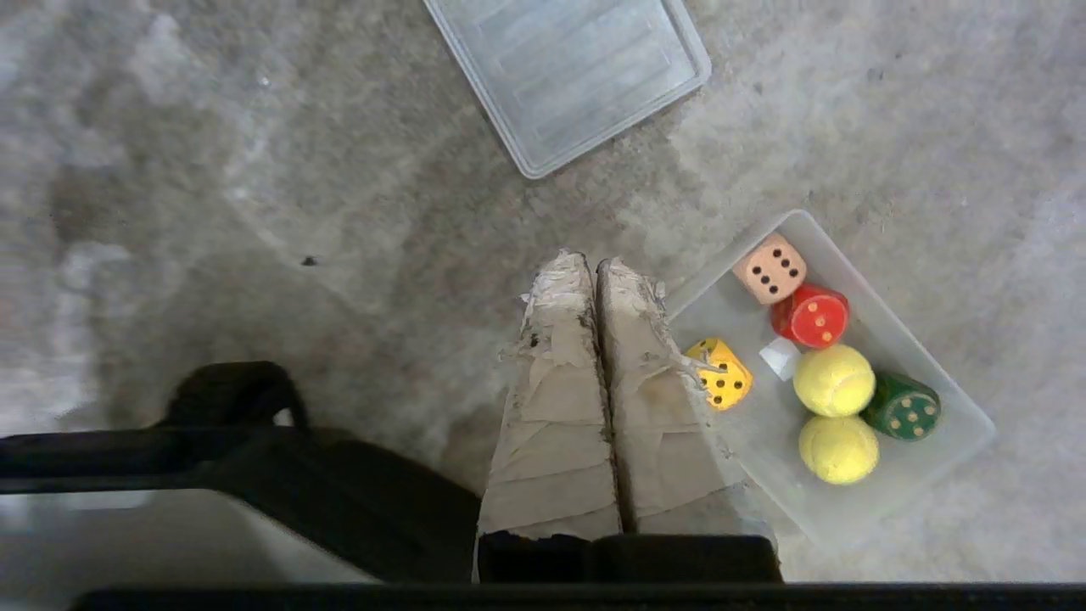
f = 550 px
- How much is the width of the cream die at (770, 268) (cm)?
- Approx. 4.8 centimeters
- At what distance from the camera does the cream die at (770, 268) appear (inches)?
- Approx. 17.5 inches
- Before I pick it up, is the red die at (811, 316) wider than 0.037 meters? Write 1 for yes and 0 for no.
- 1
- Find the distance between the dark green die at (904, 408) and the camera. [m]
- Approx. 0.468 meters
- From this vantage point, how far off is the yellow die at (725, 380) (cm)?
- Approx. 47.0 centimeters
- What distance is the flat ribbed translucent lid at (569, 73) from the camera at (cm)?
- Approx. 46.5 centimeters
